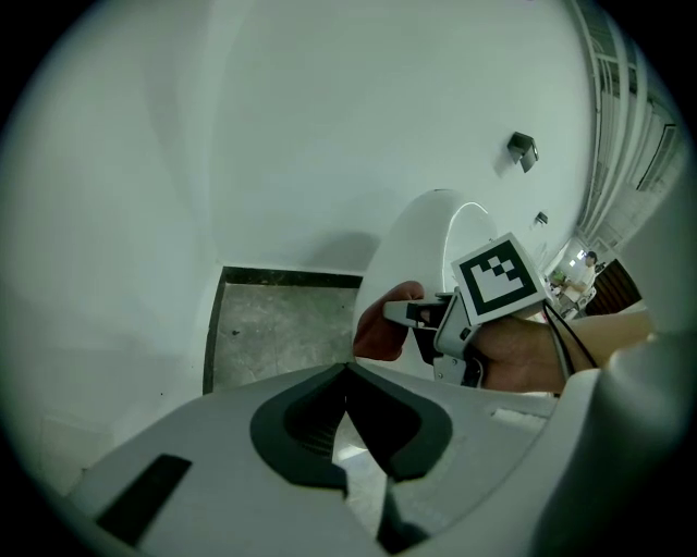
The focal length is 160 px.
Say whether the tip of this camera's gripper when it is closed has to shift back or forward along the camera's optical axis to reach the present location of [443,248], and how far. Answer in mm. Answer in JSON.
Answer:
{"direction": "forward", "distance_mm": 167}

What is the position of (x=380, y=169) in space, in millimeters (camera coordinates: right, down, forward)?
(107, -360, 472)

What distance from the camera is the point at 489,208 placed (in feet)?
2.394

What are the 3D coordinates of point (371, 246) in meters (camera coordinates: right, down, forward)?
(0.105, -0.142, 0.697)

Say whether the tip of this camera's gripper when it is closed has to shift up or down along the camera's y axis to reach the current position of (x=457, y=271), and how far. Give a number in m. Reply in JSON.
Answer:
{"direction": "up", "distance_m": 0.060}

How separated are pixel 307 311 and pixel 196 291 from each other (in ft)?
1.327

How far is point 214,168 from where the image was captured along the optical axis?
32.0 centimetres

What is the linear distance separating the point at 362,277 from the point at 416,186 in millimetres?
481

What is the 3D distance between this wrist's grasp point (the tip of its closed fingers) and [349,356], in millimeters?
529

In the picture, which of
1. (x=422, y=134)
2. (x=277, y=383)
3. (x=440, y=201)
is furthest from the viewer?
(x=422, y=134)

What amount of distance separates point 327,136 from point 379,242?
44.4 cm

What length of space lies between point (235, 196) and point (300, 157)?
21.9 centimetres

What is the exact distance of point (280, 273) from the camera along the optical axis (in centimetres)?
64.5

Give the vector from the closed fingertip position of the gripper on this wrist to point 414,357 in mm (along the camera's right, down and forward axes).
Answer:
(127, 106, 191)

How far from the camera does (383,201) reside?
1.846ft

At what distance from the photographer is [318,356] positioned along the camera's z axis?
1.774 ft

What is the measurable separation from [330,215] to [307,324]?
415 mm

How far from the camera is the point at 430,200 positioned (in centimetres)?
33.3

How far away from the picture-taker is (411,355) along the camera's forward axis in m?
0.307

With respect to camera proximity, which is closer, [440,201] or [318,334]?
[440,201]

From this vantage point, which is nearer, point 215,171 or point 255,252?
point 215,171

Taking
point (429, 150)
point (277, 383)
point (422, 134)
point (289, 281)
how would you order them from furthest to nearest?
point (289, 281)
point (429, 150)
point (422, 134)
point (277, 383)

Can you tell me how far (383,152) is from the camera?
0.436 metres

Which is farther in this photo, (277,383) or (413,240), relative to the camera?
(413,240)

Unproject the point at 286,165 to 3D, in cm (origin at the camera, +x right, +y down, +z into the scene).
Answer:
(-17.1, -32.0, 39.3)

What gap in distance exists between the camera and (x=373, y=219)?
602 millimetres

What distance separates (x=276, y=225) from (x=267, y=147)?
0.242 m
